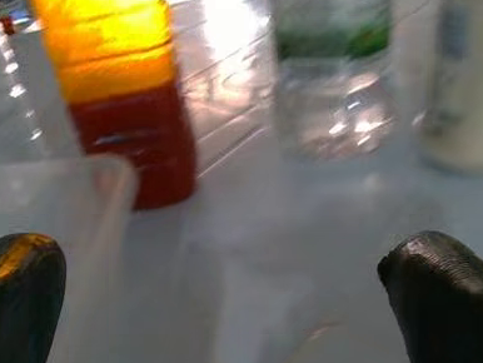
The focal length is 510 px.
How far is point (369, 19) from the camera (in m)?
0.22
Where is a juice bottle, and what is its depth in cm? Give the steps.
Location: (106, 46)
Edge pixels: (57, 76), (174, 53)
Size in pixels = √((174 - 57)² + (76 - 53)²) = 119 px
True size ≈ 5.3 cm
Distance = focal length × true size / size in pixels = 510 × 5.3 / 119 = 22.7 cm
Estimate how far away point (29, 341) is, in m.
0.08
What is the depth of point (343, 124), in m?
0.25
